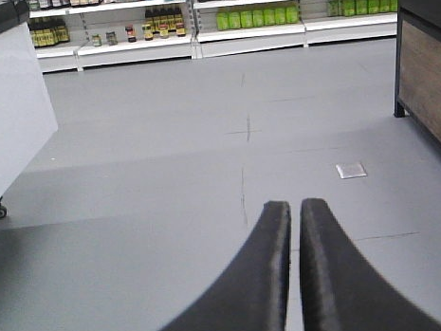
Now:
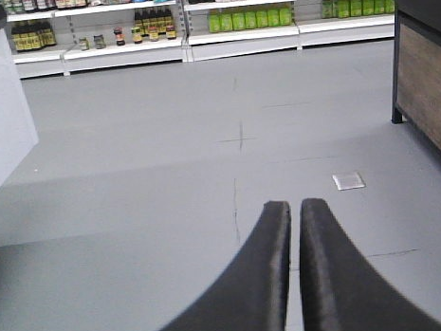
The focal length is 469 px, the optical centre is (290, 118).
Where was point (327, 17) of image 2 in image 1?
[333, 15]
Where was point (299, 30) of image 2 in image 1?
[305, 28]
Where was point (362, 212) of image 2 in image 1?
[364, 199]
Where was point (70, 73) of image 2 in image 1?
[83, 69]
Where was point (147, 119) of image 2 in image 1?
[158, 112]
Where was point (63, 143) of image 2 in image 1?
[77, 134]
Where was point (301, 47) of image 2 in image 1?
[307, 45]
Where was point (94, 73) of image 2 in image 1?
[106, 69]
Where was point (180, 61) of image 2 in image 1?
[189, 57]
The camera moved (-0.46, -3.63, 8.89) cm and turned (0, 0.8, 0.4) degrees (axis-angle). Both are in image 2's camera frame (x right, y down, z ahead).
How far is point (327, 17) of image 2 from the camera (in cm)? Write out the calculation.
Match in image 1: (333, 15)
Lens distortion: small
Corrected for the turn = (333, 15) rotated by (0, -0.8, -0.4) degrees = (326, 15)
Disparity in y = 15 - 17 = -2 px, too small to triangulate
Estimated depth ≈ 414.0 cm
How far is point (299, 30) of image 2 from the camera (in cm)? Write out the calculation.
Match in image 1: (305, 28)
Lens distortion: small
Corrected for the turn = (305, 28) rotated by (0, -0.8, -0.4) degrees = (298, 28)
Disparity in y = 28 - 30 = -2 px, too small to triangulate
Estimated depth ≈ 388.5 cm
